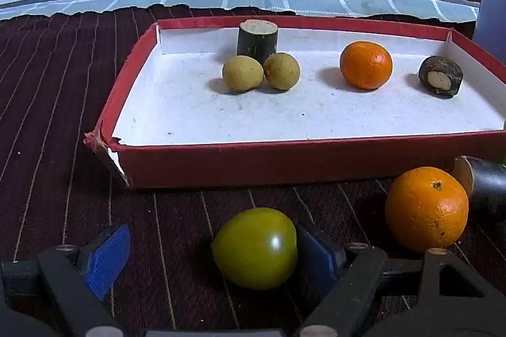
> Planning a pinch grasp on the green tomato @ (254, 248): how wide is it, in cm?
3.3 cm.
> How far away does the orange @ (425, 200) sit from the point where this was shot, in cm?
14.1 cm.
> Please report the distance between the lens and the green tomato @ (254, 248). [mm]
131 mm.
